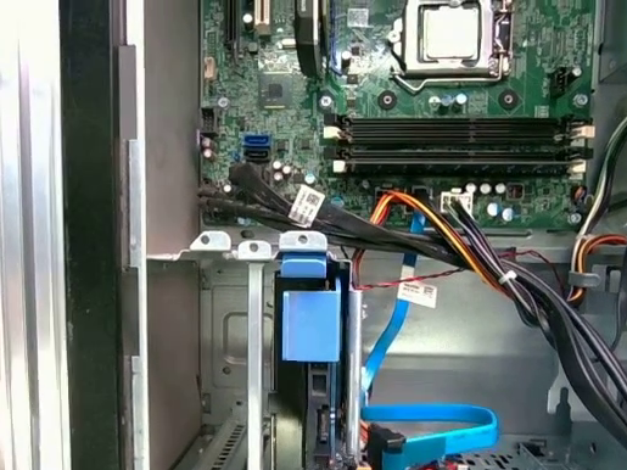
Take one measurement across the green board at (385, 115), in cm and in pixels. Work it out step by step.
Physical size ~ 23.0 cm
Edges: (219, 115), (589, 115)
Size in pixels = 589 - 219 = 370 px
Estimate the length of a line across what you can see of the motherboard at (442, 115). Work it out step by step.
Physical size ~ 24.0 cm
Edges: (202, 115), (589, 115)
Size in pixels = 589 - 202 = 387 px
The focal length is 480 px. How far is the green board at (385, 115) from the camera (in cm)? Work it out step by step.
Distance from the camera = focal length * physical size / size in pixels = 480 * 23.0 / 370 = 29.8 cm
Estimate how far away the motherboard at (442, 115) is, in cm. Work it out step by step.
Distance from the camera = focal length * physical size / size in pixels = 480 * 24.0 / 387 = 29.8 cm
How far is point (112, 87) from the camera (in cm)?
15.9
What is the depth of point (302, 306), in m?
0.178
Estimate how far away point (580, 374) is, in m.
0.211
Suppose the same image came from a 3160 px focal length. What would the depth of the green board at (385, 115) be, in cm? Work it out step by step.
Distance from the camera = focal length * physical size / size in pixels = 3160 * 23.0 / 370 = 196.4 cm
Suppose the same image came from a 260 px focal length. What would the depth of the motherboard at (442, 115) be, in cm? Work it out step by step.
Distance from the camera = focal length * physical size / size in pixels = 260 * 24.0 / 387 = 16.1 cm
